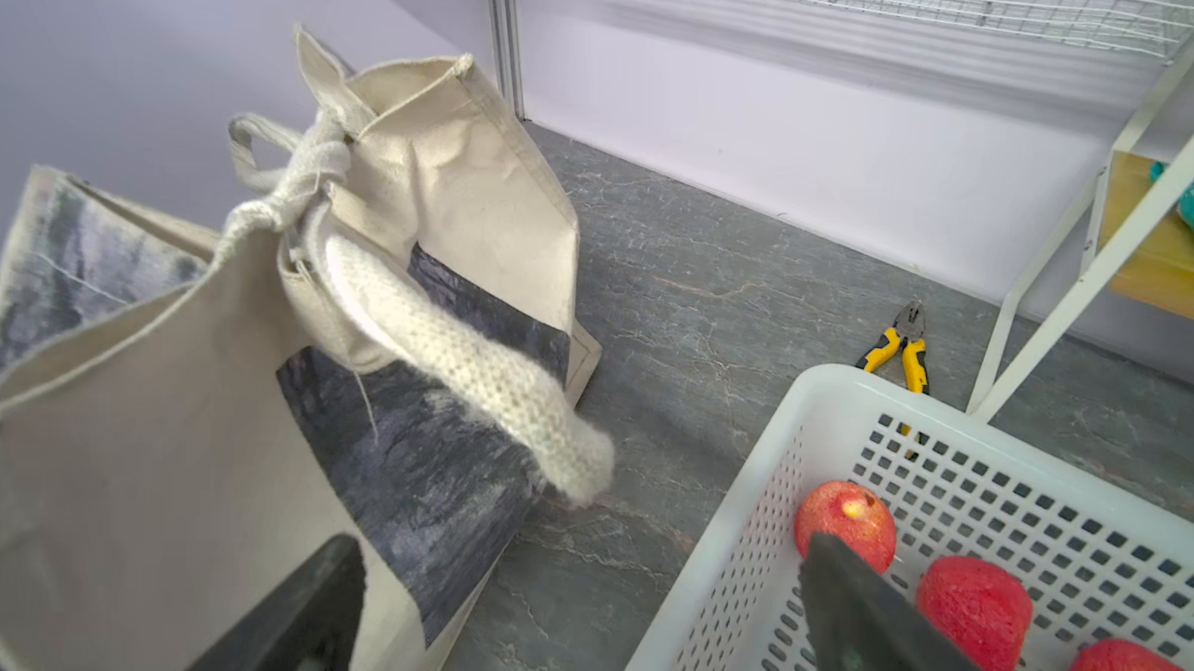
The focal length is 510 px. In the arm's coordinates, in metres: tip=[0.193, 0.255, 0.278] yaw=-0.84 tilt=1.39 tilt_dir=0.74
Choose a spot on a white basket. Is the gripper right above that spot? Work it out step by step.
White basket: at (1120, 569)
Spot straight below the gripper: below the image
Error right in the image ≈ 0.288 m
Error up in the image ≈ 0.082 m
Image right, in the arm's axes = (cos(yaw), sin(yaw)) = (cos(-0.84), sin(-0.84)) = (0.667, -0.745)
Image up, in the arm's axes = (-sin(yaw), cos(yaw)) = (0.745, 0.667)
Move = error right × image right + error up × image up = 0.288 × (0.667, -0.745) + 0.082 × (0.745, 0.667) = (0.253, -0.160) m
New position = tip + move = (0.193, 0.255) + (0.253, -0.160) = (0.446, 0.095) m
Distance to move = √(0.253² + (-0.160)²) = 0.299 m
Lined up (within 0.02 m)? 0.299 ≥ 0.02, so no
